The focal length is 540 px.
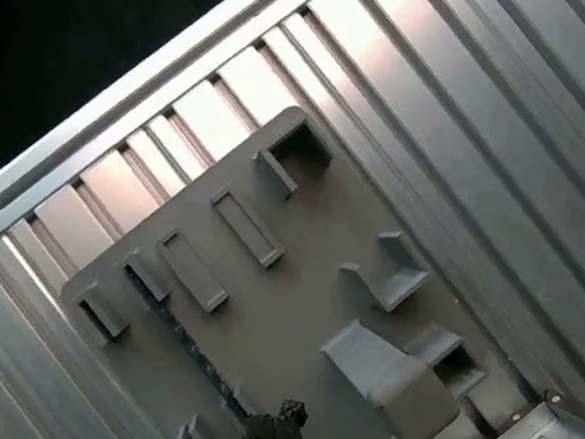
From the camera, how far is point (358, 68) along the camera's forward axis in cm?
37.7

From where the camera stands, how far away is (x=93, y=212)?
35.7cm

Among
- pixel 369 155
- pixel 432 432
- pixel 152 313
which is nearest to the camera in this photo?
pixel 432 432

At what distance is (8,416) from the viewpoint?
342 mm

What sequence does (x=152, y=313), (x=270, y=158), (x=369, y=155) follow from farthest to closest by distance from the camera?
(x=369, y=155) > (x=152, y=313) > (x=270, y=158)

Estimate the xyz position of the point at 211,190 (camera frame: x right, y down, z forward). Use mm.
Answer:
(-55, -19, 356)

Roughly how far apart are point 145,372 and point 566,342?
0.29 meters

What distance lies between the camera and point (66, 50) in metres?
1.12

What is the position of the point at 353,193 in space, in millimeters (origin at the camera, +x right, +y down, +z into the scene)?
(40, -18, 368)

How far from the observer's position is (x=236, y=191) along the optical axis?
347 mm

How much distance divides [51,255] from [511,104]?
0.34 m

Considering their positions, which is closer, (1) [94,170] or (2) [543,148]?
(1) [94,170]

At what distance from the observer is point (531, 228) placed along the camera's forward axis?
388 millimetres

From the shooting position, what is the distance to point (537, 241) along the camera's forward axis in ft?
1.27

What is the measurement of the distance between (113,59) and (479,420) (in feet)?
3.39

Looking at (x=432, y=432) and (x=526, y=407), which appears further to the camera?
(x=526, y=407)

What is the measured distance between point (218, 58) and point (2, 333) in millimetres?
240

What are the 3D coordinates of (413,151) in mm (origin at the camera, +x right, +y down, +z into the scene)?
(84, -48, 383)

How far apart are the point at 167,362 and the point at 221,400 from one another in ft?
0.14

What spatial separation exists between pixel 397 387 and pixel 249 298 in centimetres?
14.8

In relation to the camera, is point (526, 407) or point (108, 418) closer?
point (108, 418)

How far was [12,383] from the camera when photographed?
344 millimetres

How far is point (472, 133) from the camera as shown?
15.19 inches
